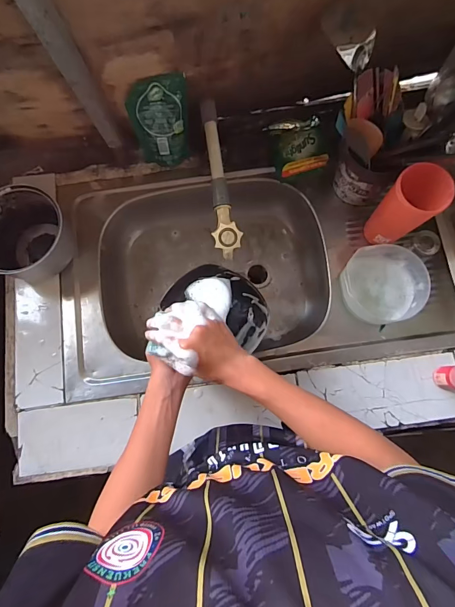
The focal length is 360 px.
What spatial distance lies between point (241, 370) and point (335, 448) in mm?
149

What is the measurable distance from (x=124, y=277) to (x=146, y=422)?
0.431 metres

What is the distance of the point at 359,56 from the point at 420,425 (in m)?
0.637

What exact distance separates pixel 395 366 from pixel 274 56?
0.616 meters

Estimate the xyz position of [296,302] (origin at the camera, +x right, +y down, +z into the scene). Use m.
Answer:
(0.163, -0.003, 0.850)

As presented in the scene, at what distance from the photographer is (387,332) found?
0.702 m

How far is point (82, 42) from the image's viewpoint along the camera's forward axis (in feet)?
1.781

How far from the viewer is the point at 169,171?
803 millimetres

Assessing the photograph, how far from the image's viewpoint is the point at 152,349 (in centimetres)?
51.3

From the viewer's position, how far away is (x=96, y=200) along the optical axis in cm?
78.8

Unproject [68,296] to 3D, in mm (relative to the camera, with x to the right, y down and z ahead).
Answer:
(-327, -15, 741)

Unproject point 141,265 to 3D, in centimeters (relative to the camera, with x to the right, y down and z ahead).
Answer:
(-20.7, -9.1, 86.8)

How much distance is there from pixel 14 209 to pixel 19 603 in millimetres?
680

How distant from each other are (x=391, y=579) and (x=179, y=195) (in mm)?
768

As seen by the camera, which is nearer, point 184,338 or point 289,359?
point 184,338

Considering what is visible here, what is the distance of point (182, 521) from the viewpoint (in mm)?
320

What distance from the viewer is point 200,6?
525 millimetres

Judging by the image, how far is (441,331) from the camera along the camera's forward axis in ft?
2.299

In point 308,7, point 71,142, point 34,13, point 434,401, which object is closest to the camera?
point 34,13

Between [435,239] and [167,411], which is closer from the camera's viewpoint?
[167,411]

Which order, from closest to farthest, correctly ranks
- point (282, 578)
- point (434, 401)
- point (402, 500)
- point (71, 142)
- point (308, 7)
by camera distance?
point (282, 578) → point (402, 500) → point (308, 7) → point (434, 401) → point (71, 142)

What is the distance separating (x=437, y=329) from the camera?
704 mm

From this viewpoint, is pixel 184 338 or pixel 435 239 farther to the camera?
pixel 435 239
